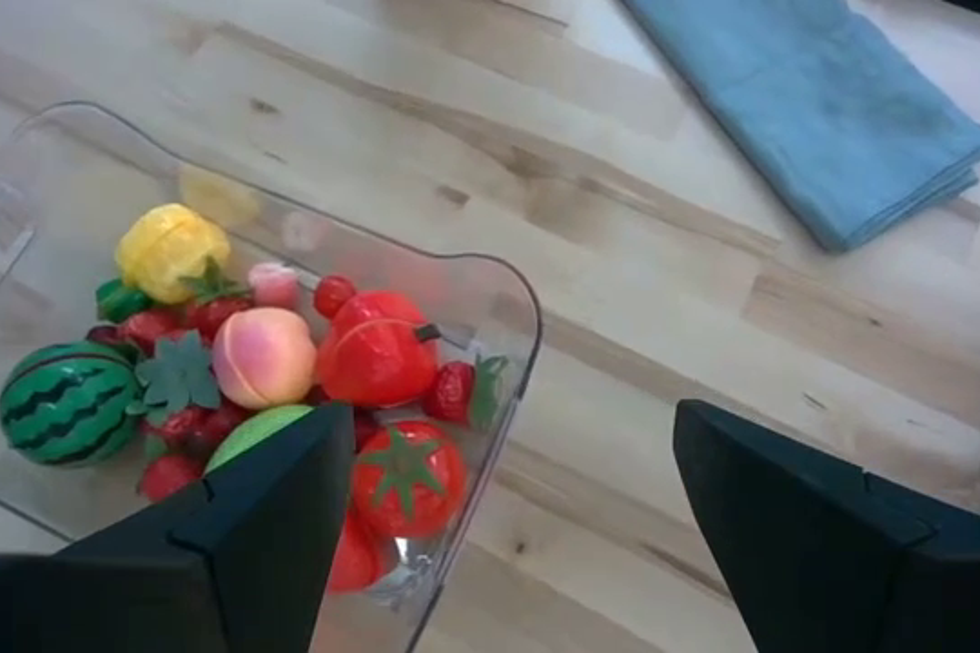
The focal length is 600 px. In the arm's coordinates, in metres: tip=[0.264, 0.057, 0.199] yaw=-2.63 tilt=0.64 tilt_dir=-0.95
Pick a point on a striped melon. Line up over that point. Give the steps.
Striped melon: pixel (68, 403)
Where the gripper would land: (526, 471)
Error right in the image ~ -0.212 m
Error up in the image ~ 0.027 m
Image right, in the arm's axes = (cos(yaw), sin(yaw)) = (cos(-2.63), sin(-2.63)) = (-0.872, -0.490)
Image up, in the arm's axes = (-sin(yaw), cos(yaw)) = (0.490, -0.872)
Move = error right * image right + error up * image up = -0.212 * (-0.872, -0.490) + 0.027 * (0.490, -0.872) = (0.198, 0.080) m
Target = tip + move = (0.264, 0.057) + (0.198, 0.080) = (0.462, 0.137) m
Distance to move = sqrt(0.198**2 + 0.080**2) = 0.214 m
Lined up before moving (within 0.02 m)? 0.214 >= 0.02, so no
